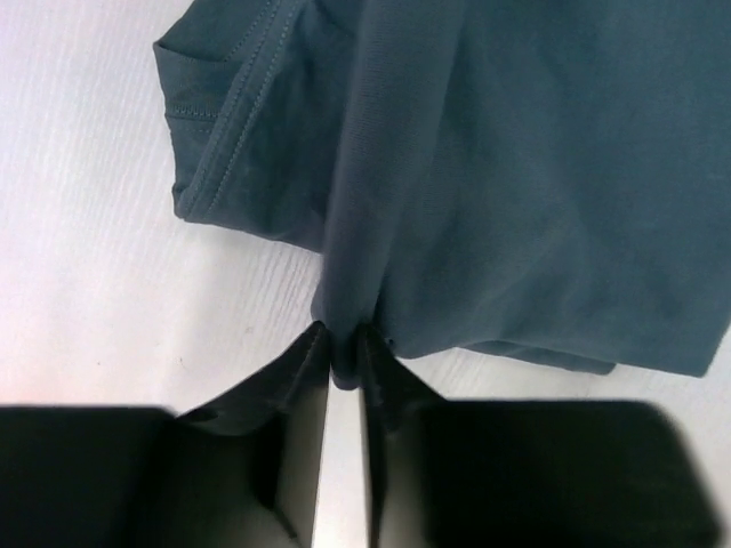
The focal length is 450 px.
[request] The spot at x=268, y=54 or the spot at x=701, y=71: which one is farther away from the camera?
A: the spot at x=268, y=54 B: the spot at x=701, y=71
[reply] A
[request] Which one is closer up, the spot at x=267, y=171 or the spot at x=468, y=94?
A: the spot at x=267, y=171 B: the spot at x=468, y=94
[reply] B
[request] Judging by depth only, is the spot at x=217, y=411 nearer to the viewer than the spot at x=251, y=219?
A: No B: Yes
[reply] B
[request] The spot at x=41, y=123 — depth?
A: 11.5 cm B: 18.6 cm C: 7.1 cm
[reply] B
